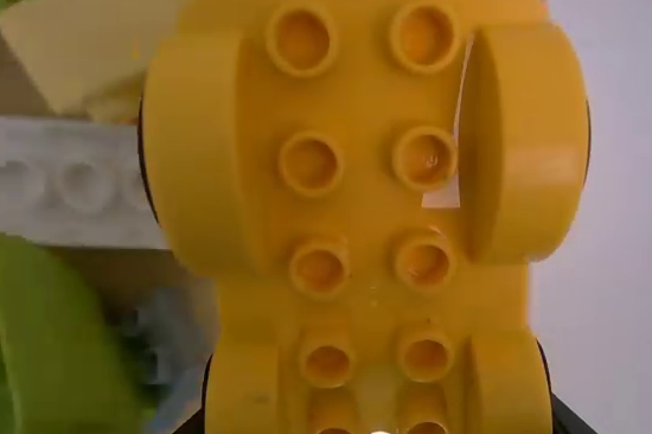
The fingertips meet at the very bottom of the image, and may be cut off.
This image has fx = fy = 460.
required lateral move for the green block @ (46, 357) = left
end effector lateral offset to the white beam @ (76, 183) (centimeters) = left by 7.6
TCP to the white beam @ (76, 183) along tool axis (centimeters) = 4.2
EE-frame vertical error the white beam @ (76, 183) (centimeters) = up by 3.8
